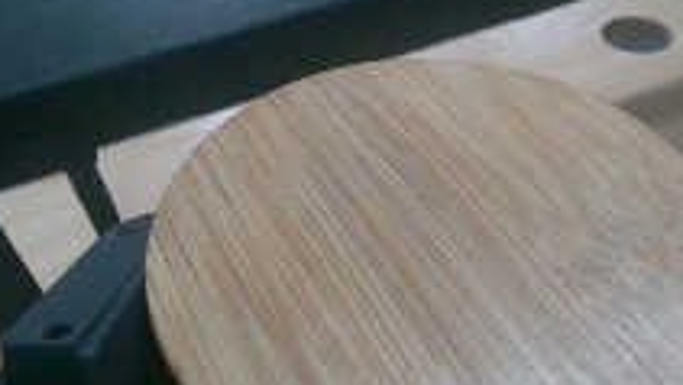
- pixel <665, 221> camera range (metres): 0.068
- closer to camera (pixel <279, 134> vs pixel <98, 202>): pixel <279, 134>
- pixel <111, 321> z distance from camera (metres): 0.070
